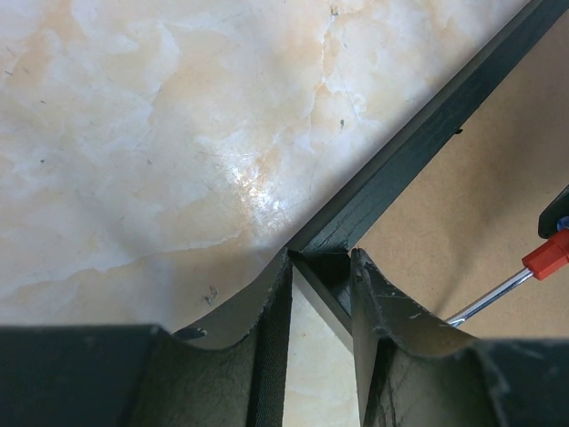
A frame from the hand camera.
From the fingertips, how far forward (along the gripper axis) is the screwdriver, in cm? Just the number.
1.3
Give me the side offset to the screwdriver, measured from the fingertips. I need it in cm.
right: 10.1
